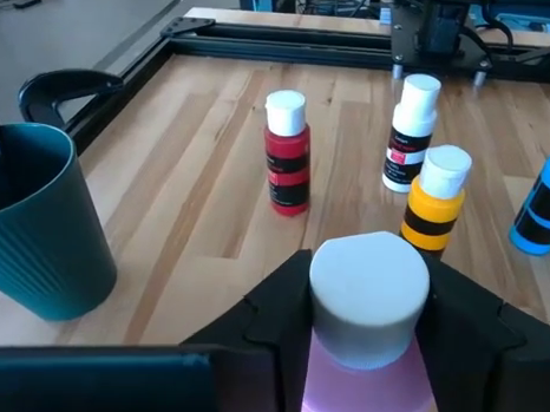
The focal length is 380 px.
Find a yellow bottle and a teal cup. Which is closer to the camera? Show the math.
Yellow bottle: pixel (438, 194), depth ≈ 22.6 cm
Teal cup: pixel (26, 234), depth ≈ 18.6 cm
Depths: 18.6 < 22.6
Answer: teal cup
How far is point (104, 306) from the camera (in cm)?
25.6
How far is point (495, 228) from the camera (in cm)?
31.7
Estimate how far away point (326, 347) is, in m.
0.087
